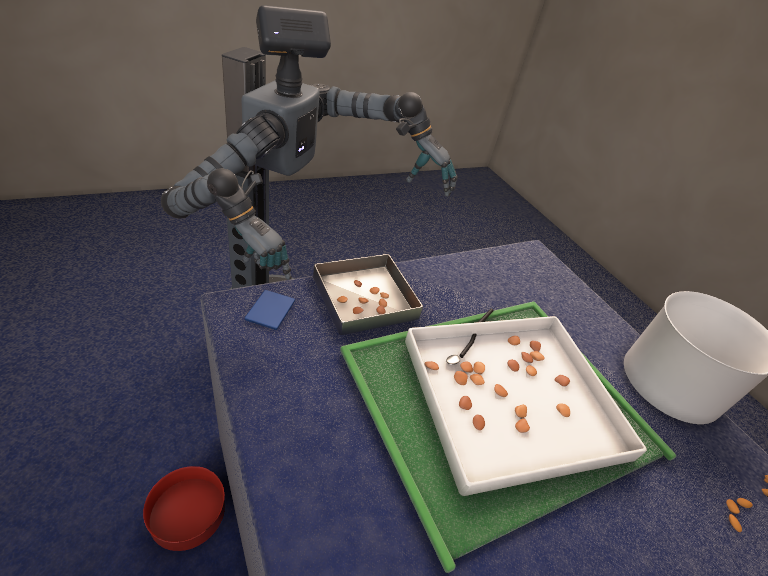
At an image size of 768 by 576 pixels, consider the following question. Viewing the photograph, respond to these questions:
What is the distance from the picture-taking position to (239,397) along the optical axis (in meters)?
0.997

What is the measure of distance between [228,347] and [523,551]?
0.766 m

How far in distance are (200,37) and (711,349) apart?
8.652ft

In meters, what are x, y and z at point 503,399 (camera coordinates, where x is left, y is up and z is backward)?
(-0.283, -0.264, -1.075)

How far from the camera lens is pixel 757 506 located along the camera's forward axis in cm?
100.8

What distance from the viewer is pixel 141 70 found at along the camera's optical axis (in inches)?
93.26

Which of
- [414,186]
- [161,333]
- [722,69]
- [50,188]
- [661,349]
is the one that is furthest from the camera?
[414,186]

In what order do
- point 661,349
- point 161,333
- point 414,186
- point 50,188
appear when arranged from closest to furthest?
point 661,349
point 161,333
point 50,188
point 414,186

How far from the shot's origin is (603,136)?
283.9cm

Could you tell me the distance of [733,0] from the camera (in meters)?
2.118

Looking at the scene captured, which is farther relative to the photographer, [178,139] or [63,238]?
[178,139]

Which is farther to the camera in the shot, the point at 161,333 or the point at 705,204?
the point at 705,204

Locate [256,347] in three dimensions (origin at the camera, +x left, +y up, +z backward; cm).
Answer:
(31.1, -14.5, -110.6)

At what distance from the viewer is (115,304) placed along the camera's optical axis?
6.838 feet

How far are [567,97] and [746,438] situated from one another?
99.32 inches

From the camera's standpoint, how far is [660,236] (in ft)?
8.588

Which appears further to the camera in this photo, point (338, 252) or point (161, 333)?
point (338, 252)

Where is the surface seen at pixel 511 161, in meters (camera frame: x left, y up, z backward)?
(-1.011, 1.003, -3.602)

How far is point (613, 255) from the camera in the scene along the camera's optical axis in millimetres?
2915

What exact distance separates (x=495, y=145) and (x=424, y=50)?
3.585ft

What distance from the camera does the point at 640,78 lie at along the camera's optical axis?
8.431 ft

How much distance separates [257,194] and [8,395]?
3.941 feet

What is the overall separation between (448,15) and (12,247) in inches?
109.19
